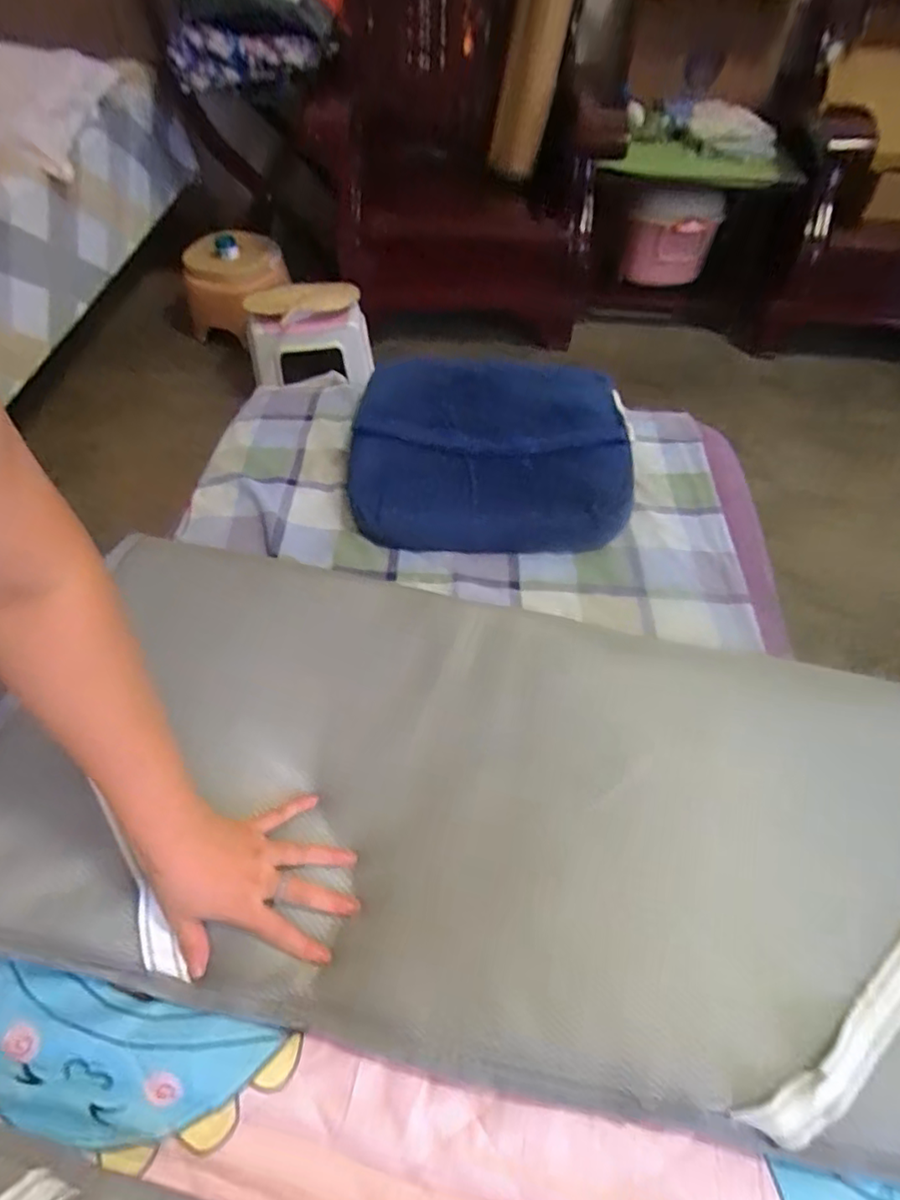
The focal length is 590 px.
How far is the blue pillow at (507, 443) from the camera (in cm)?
84.4
